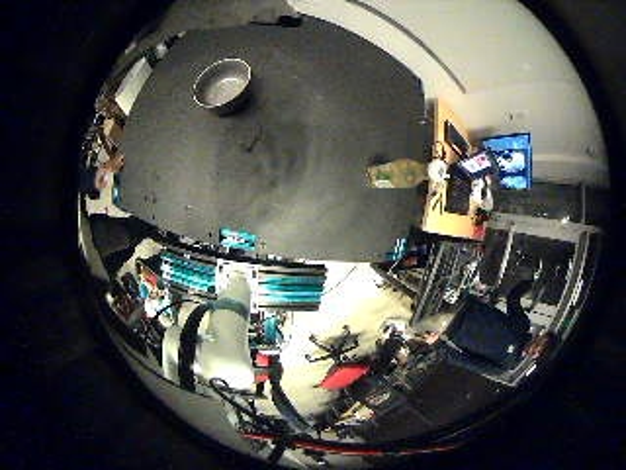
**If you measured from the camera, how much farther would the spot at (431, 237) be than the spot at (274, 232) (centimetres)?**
78.8 cm

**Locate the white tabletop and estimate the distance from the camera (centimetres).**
not visible

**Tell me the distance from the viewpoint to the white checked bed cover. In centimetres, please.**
white checked bed cover not visible

